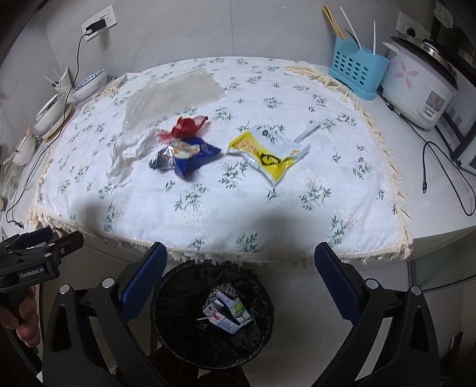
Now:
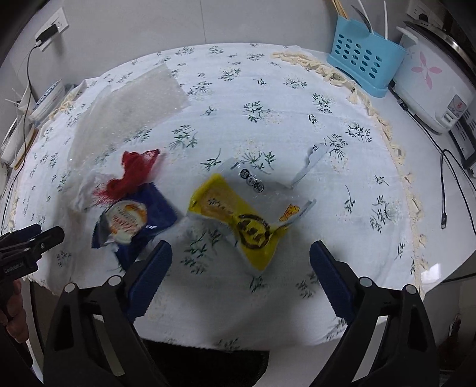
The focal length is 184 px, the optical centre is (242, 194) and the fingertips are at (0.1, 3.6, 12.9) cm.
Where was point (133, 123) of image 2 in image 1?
[182, 103]
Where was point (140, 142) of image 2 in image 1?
[189, 115]
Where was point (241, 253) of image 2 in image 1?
[263, 170]
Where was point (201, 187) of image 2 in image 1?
[237, 137]
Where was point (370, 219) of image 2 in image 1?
[353, 169]
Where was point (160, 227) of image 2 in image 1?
[208, 154]
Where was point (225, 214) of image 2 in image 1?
[252, 150]
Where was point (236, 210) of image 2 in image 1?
[260, 149]
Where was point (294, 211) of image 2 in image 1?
[296, 152]
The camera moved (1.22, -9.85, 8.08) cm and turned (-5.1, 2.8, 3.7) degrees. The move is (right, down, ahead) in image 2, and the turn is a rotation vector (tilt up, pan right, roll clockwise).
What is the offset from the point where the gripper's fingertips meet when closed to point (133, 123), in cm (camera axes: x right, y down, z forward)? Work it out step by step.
Match in image 1: (182, 103)
Lens distortion: too large to triangulate
Depth ≈ 22.9 cm
Right of the camera ≈ -16.6 cm
Down from the camera ≈ -10.8 cm
Offset = (right, down, depth) - fingertips = (-16.6, -10.8, 22.9) - (0.1, 3.6, 12.9) = (-16.7, -14.4, 10.0) cm
If I closed now, would that point be between the fingertips? no
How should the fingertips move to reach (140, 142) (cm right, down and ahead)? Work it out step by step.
Match in image 1: (189, 115)
Lens distortion: too large to triangulate
Depth ≈ 21.2 cm
Right of the camera ≈ -13.7 cm
Down from the camera ≈ -6.9 cm
Offset = (right, down, depth) - fingertips = (-13.7, -6.9, 21.2) - (0.1, 3.6, 12.9) = (-13.8, -10.5, 8.3) cm
If I closed now, would that point be between the fingertips? no
